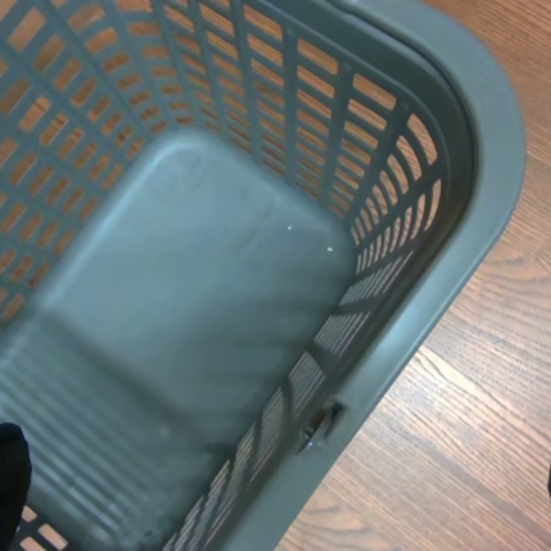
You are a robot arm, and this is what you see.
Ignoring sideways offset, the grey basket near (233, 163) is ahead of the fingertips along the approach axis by 0.40 m.
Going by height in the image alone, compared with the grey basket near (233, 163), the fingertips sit lower.
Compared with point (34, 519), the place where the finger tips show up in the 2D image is higher.
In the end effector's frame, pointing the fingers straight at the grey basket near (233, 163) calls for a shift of 0.05 m left and 0.04 m down.
